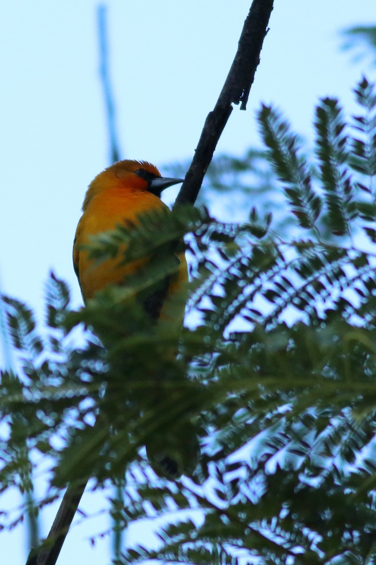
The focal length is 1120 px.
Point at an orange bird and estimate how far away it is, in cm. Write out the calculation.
Location: (93, 277)
Edges: (109, 166), (175, 476)
Span in pixels = √((175 − 109)² + (476 − 166)²) = 317 px
Real span ≈ 17.5 cm
Distance from the camera = focal length × real span ÷ span in pixels = 1120 × 17.5 ÷ 317 = 61.8 cm
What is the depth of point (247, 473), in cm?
32.1
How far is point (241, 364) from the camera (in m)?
0.307
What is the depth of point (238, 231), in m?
0.337
